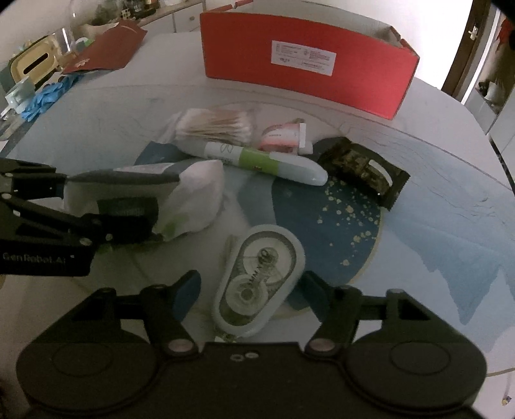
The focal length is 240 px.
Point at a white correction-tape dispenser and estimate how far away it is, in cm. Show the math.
Pixel: (257, 280)
Edges: (227, 262), (285, 300)
Apparent size = sqrt((285 - 227)**2 + (300 - 262)**2) = 69 px
Actual size ~ 4.1 cm
Depth = focal length * actual size / apparent size = 240 * 4.1 / 69 = 14.3 cm
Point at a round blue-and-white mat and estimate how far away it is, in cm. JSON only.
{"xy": [322, 219], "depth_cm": 19.0}
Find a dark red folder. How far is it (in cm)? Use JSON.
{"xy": [106, 48], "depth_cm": 37.0}
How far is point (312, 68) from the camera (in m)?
0.25
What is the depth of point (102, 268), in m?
0.17
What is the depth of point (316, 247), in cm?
17.8
